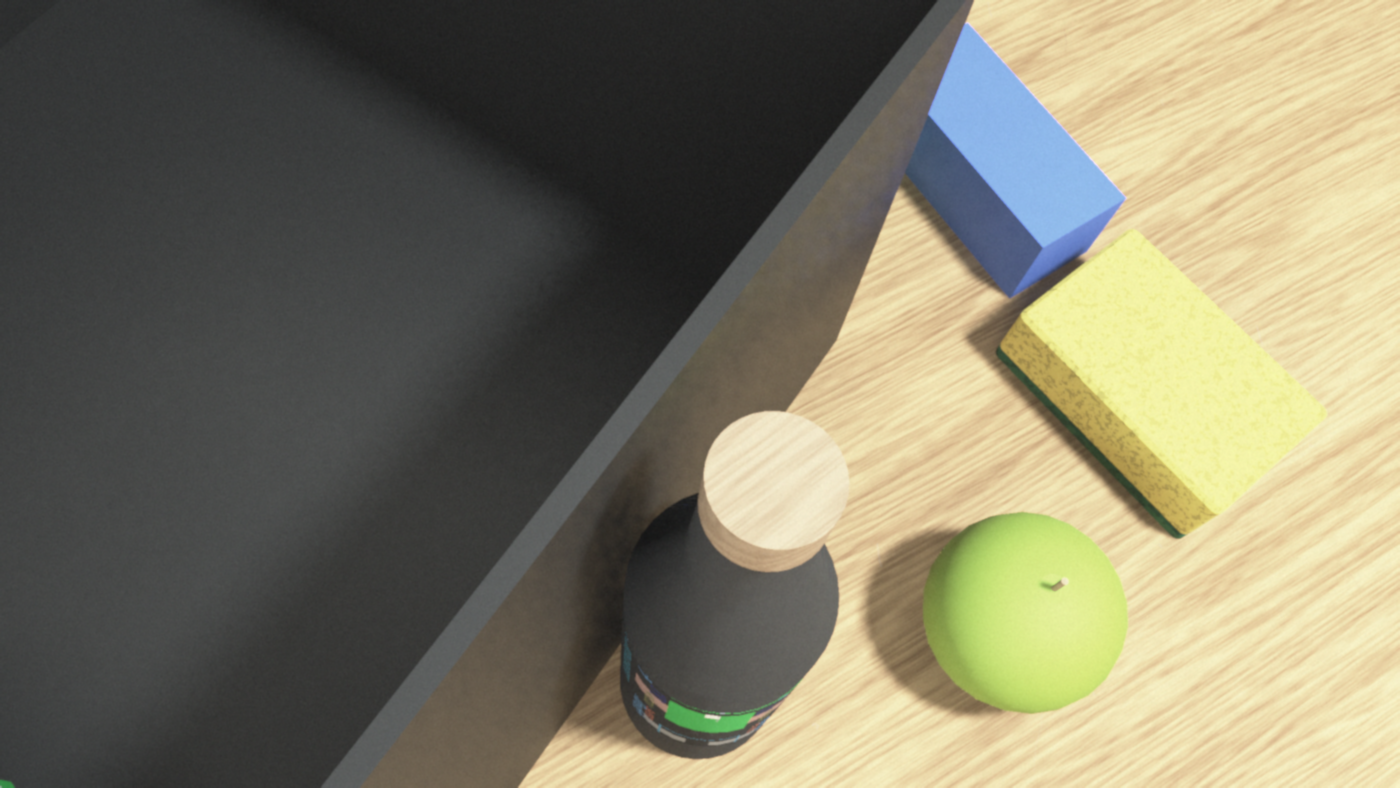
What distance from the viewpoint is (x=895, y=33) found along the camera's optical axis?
339 mm

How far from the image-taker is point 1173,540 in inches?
19.17

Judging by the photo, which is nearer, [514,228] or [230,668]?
[230,668]

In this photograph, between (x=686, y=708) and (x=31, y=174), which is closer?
(x=686, y=708)

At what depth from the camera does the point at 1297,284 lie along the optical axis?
542mm

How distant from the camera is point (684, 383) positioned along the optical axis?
27.1 cm

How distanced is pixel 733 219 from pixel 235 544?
0.769 ft

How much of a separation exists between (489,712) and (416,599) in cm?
16.9

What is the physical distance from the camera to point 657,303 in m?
0.511

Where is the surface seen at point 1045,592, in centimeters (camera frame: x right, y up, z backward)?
(11.9, -6.9, -40.3)

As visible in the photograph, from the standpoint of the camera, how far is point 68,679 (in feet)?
1.412

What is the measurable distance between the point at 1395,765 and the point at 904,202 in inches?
12.07

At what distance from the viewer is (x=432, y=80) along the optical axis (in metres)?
0.533

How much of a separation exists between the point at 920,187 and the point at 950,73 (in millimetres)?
54

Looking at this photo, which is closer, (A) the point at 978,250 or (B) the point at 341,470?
(B) the point at 341,470

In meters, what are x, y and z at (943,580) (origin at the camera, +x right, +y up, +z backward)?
(0.088, -0.068, -0.423)

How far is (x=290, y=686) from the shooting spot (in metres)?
0.435

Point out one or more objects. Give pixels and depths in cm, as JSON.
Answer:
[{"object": "block", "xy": [1007, 172], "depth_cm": 50.1}, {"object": "bottle", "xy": [734, 588], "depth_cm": 26.5}]
